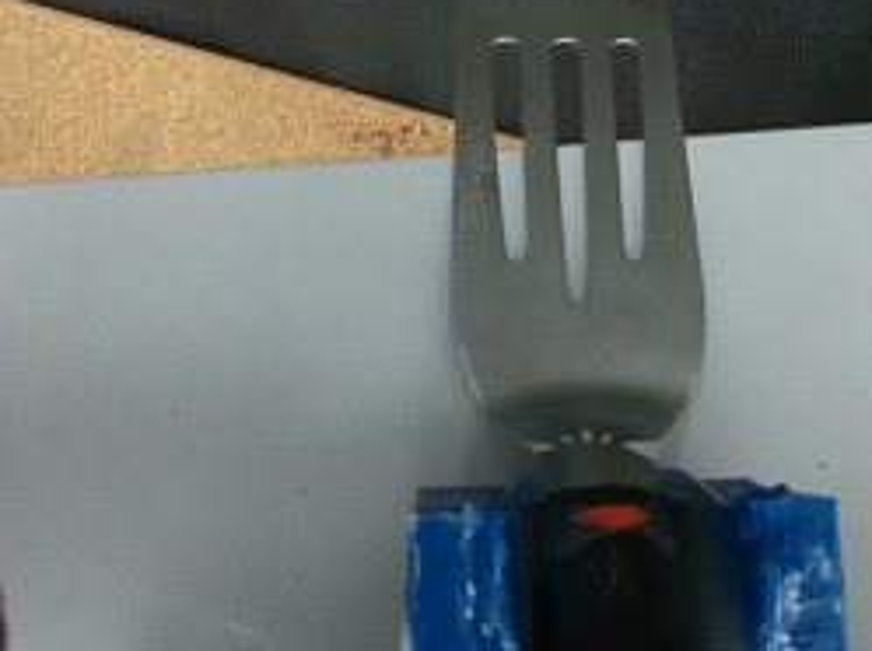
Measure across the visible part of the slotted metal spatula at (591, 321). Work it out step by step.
Actual size ≈ 4.1 cm
Edge pixels: (453, 326), (701, 318)
Apparent size = √((701 − 453)² + (326 − 318)²) = 248 px
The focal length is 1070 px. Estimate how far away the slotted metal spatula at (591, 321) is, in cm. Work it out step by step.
Distance from the camera = focal length × actual size ÷ apparent size = 1070 × 4.1 ÷ 248 = 17.7 cm
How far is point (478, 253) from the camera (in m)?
0.180
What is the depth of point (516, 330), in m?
0.174
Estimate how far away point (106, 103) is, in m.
0.471
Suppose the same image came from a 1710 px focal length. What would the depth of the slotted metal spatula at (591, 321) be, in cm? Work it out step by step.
Distance from the camera = focal length × actual size ÷ apparent size = 1710 × 4.1 ÷ 248 = 28.3 cm
